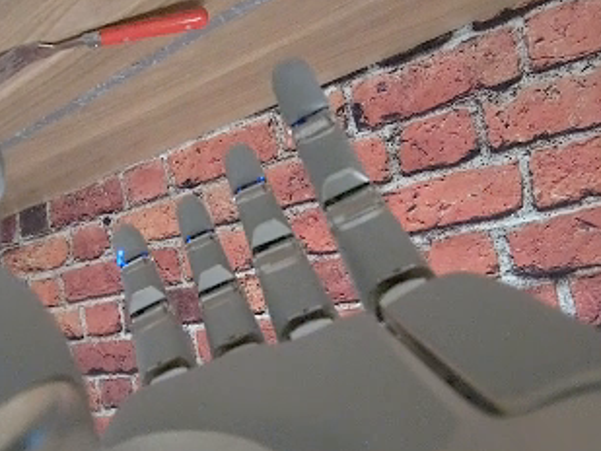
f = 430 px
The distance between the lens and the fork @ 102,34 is 0.325 m.
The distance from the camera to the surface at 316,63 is 0.554 m.
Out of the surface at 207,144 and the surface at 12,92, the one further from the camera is the surface at 207,144.
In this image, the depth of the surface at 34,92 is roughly 0.382 m.
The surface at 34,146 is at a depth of 0.505 m.
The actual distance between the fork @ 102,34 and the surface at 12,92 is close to 0.127 m.
